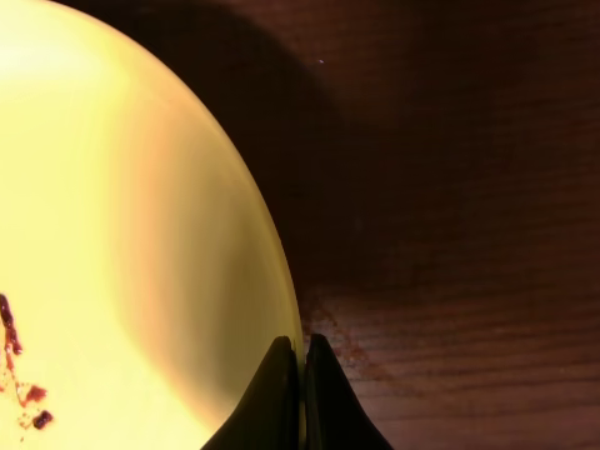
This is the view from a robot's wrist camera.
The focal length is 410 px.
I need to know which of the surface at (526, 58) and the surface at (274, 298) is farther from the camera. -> surface at (526, 58)
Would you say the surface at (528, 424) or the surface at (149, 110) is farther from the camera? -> surface at (528, 424)
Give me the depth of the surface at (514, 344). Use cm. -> 14.1
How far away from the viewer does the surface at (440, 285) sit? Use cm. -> 14.0
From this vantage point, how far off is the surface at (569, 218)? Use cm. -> 13.9
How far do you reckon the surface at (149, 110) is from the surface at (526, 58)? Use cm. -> 12.5
